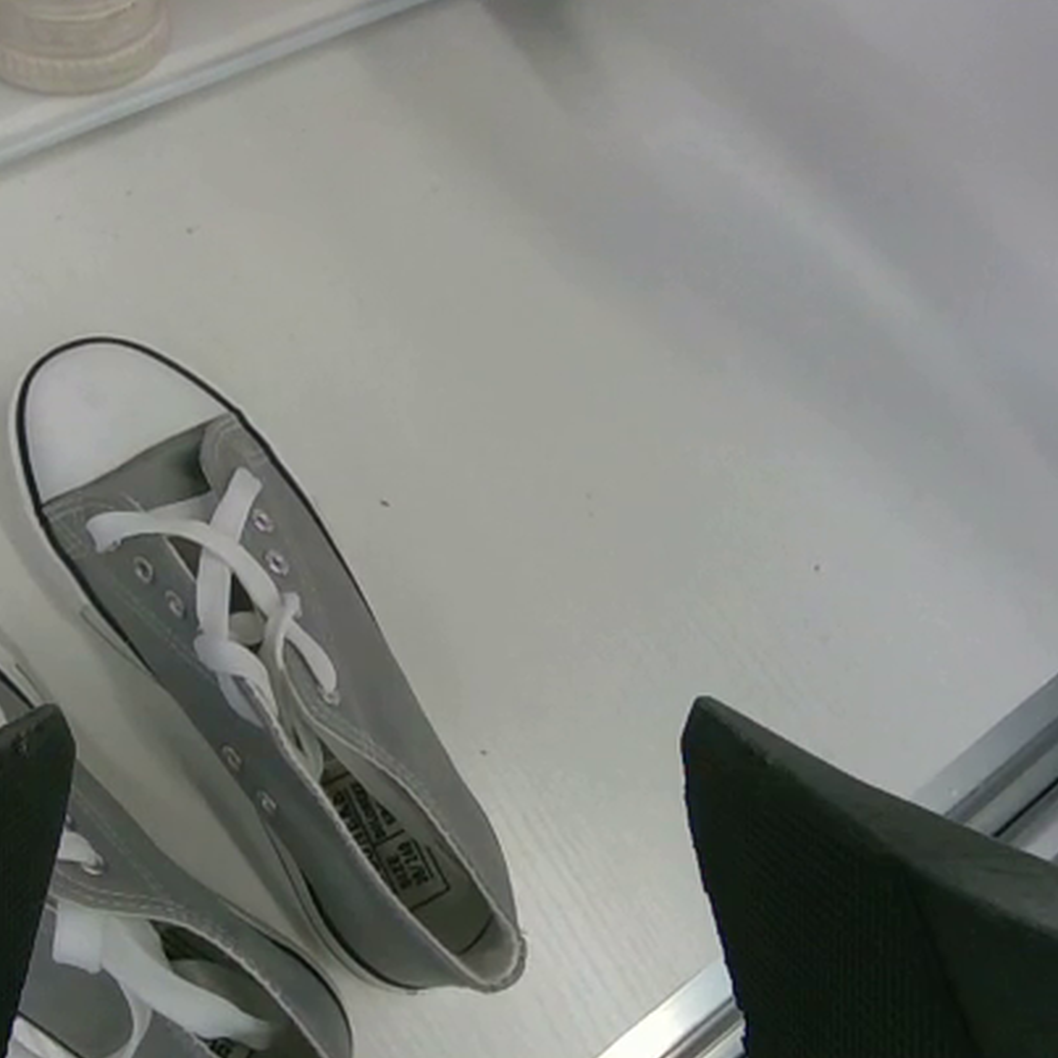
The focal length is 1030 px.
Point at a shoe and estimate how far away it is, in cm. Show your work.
Position in the image: (192, 544)
Endpoints: (59, 350), (486, 990)
Size in the image = sqrt((486 - 59)^2 + (990 - 350)^2) = 769 px
Real size: about 24.2 cm
Depth = focal length * real size / size in the image = 1030 * 24.2 / 769 = 32.4 cm
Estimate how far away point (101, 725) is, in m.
0.35
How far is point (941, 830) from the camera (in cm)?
9.4
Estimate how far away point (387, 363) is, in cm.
40.9
